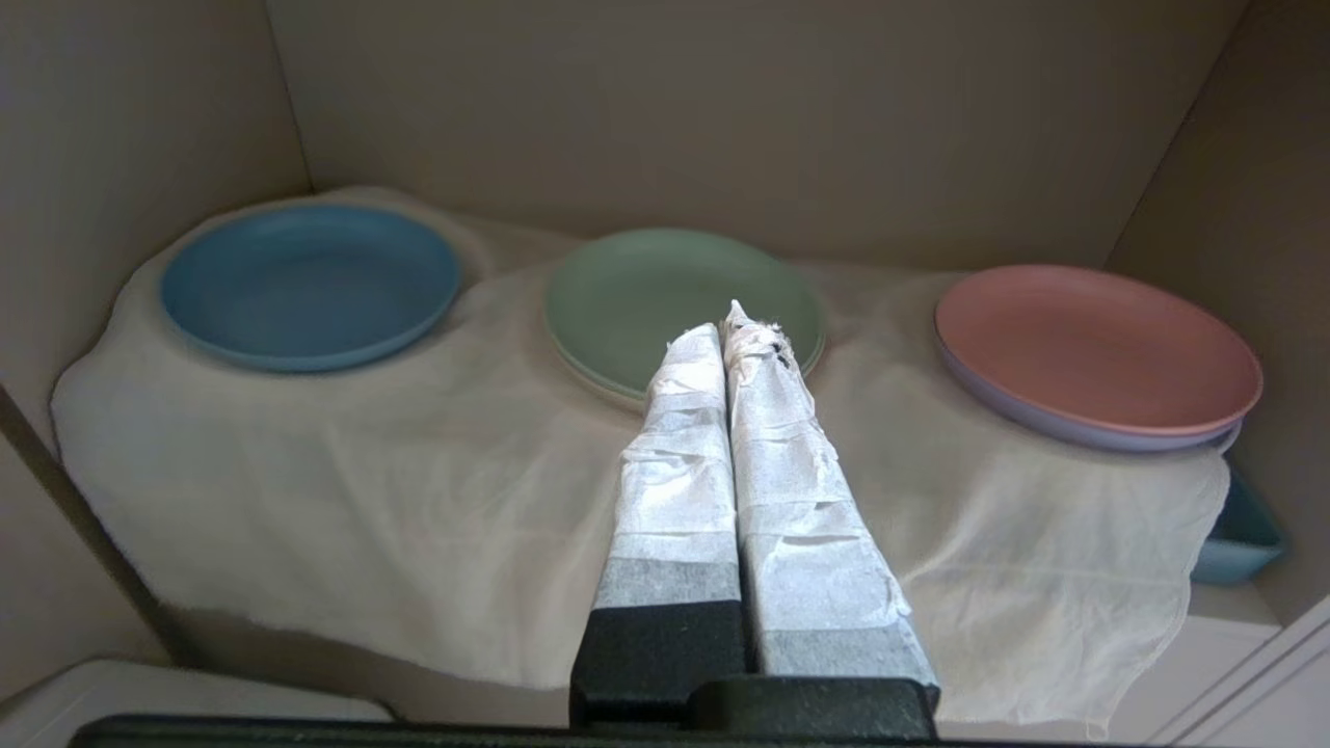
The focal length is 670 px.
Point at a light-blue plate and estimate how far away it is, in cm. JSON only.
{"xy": [311, 284], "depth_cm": 49.3}
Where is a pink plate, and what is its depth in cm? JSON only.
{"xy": [1096, 348], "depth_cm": 47.9}
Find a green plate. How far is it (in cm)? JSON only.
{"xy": [665, 297], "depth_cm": 50.4}
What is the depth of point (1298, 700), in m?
0.47
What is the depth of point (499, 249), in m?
0.56
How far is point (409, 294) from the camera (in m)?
0.49
